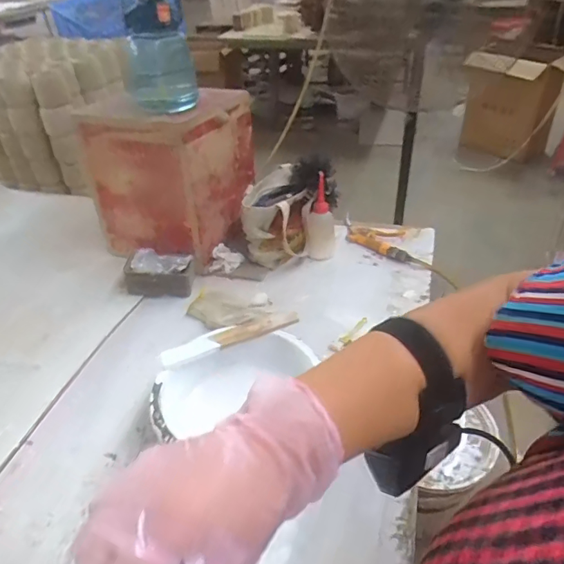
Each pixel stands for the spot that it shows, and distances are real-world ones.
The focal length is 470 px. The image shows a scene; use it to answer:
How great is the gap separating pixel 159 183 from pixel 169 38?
245 mm

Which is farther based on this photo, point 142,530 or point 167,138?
point 167,138

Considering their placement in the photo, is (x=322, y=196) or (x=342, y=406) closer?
(x=342, y=406)

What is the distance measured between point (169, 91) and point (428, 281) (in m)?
0.59

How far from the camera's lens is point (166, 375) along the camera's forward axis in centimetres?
63.7

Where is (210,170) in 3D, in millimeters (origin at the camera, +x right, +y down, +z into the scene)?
(-137, -213, 891)

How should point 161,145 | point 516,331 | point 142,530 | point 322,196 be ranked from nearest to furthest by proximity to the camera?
point 142,530 → point 516,331 → point 161,145 → point 322,196

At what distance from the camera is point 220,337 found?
2.188 feet

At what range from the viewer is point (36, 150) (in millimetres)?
2201

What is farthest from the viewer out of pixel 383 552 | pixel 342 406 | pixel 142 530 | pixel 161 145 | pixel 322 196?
pixel 322 196

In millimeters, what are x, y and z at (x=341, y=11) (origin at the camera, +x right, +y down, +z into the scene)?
(301, -1369, 2358)

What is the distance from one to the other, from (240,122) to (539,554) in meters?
0.90

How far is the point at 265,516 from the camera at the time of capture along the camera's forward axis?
223 millimetres

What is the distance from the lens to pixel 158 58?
81.9 centimetres

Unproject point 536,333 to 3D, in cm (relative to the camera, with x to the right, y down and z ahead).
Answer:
(13.8, 2.8, 25.3)

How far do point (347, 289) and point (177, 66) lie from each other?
50.9 centimetres

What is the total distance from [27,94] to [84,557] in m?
2.47

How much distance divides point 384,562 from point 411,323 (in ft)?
1.16

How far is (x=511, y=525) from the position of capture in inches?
7.88

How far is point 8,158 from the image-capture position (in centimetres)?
223.6

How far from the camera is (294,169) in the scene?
0.99 meters

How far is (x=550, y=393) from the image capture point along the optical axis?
24.6cm

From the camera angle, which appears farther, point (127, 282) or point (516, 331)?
point (127, 282)
